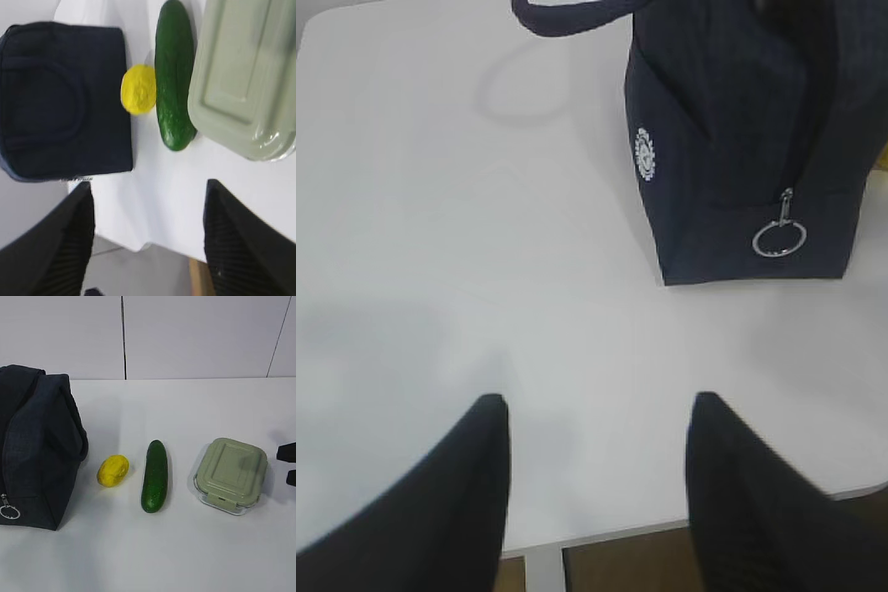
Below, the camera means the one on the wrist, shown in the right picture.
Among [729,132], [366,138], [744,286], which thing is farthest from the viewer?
[366,138]

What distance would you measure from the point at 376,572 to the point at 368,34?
66.6cm

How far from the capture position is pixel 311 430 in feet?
1.228

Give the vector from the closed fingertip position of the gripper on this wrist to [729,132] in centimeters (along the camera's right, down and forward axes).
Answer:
(6.8, -11.4, 18.5)

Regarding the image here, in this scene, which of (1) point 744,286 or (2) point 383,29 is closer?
(1) point 744,286

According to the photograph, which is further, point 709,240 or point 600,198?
point 600,198

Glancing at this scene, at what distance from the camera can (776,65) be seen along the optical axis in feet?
0.939

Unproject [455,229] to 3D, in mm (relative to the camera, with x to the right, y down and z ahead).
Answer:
(-103, -50, 458)

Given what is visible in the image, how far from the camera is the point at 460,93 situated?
55.3 centimetres

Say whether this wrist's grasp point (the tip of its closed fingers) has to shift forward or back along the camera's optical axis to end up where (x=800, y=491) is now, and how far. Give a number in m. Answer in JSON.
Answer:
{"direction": "back", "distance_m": 0.037}

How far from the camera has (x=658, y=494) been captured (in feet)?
1.105

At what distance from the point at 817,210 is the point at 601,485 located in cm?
19.7

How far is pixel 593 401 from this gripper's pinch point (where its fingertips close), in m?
0.251

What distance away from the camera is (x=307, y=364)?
0.401 m

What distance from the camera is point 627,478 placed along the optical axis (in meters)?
0.343

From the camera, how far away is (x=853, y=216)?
36.2 centimetres

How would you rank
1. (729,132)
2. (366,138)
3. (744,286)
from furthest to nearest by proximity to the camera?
(366,138) > (744,286) > (729,132)

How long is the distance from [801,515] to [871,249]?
1.247 feet

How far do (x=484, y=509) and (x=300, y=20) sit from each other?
2.319ft

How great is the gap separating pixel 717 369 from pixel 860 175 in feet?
0.450

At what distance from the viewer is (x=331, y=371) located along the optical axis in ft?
1.302

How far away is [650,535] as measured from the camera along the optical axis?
33.0 centimetres

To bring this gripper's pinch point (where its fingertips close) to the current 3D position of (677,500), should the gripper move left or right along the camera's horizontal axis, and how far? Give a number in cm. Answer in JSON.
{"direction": "right", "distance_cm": 4.5}

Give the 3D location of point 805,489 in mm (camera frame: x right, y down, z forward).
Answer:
(29, 26, 85)

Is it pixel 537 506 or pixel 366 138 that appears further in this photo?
pixel 366 138

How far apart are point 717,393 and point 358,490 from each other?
21.4 cm

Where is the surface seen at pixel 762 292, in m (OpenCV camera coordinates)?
(0.113, -0.002, 0.403)
